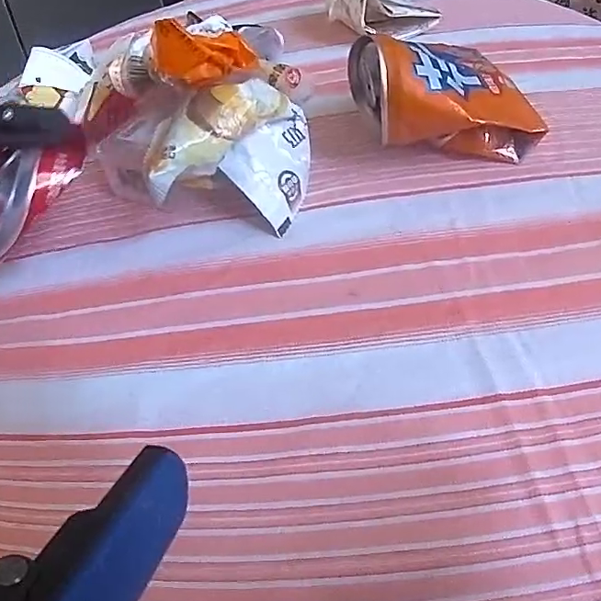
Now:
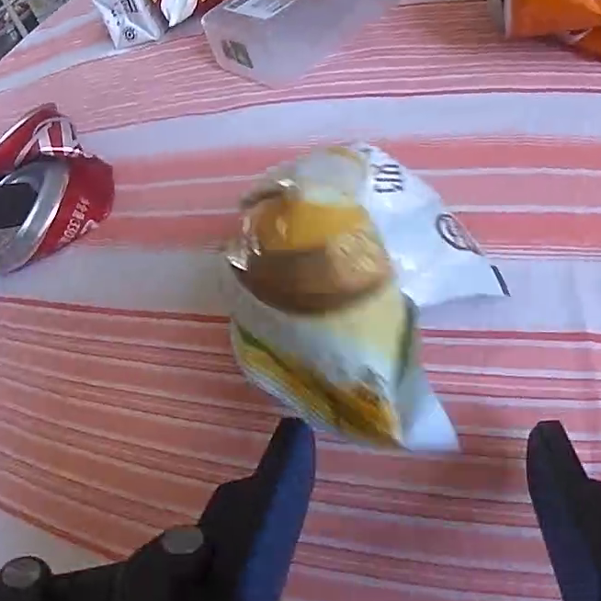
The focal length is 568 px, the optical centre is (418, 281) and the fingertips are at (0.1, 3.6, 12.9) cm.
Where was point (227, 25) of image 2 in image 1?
[122, 155]
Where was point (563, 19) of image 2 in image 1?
[434, 126]
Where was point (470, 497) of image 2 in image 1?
[434, 547]
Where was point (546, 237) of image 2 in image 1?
[443, 321]
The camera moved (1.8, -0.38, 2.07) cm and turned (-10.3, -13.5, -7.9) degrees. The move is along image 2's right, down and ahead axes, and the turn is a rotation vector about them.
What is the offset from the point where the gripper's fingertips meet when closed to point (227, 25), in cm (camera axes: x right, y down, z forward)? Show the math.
Match in image 1: (122, 155)
Lens distortion: too large to triangulate
Depth ≈ 24.6 cm
Right of the camera ≈ -9.3 cm
Down from the camera ≈ -12.5 cm
Offset = (right, down, depth) - fingertips = (-9.3, -12.5, 24.6) - (0.1, 3.6, 12.9) = (-9.4, -16.1, 11.7) cm
Would closing now pinch that exact spot? no
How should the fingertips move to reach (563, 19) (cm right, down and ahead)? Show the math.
Match in image 1: (434, 126)
Lens distortion: too large to triangulate
Depth ≈ 20.2 cm
Right of the camera ≈ 5.8 cm
Down from the camera ≈ -10.4 cm
Offset = (right, down, depth) - fingertips = (5.8, -10.4, 20.2) - (0.1, 3.6, 12.9) = (5.7, -14.0, 7.3) cm
Would closing now pinch that exact spot? no
